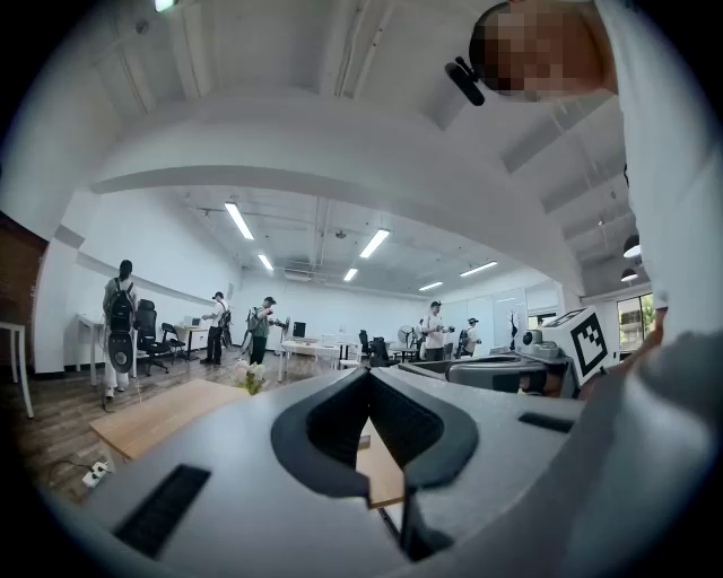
In this image, the depth of the flowers at x=249, y=381 is roughly 0.56 metres.
The camera is separated from the point at x=389, y=169 by 1.13 metres.
The image puts the point at x=355, y=176 at a depth of 1.04 metres.
The range from the camera to the point at x=395, y=239 is 4.30 metres.
The point at x=229, y=382 lies at roughly 2.29 metres from the camera.
